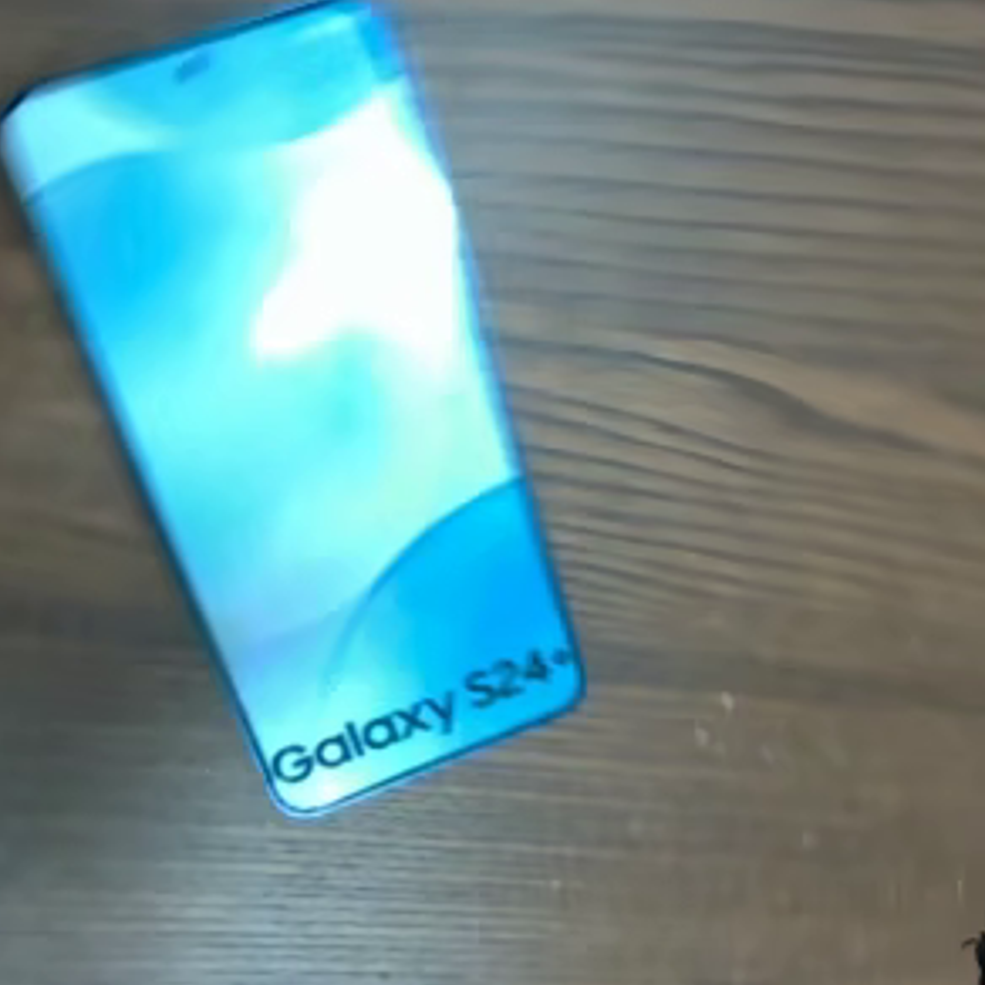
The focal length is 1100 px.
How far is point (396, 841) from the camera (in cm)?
25.9
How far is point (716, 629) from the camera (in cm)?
26.8
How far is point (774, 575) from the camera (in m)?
0.268
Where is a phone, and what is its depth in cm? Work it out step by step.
Pixel: (227, 177)
Edges: (178, 50), (463, 750)
Size in pixels = sqrt((463 - 178)**2 + (750 - 50)**2) = 756 px
Actual size ~ 15.4 cm
Distance from the camera = focal length * actual size / size in pixels = 1100 * 15.4 / 756 = 22.4 cm
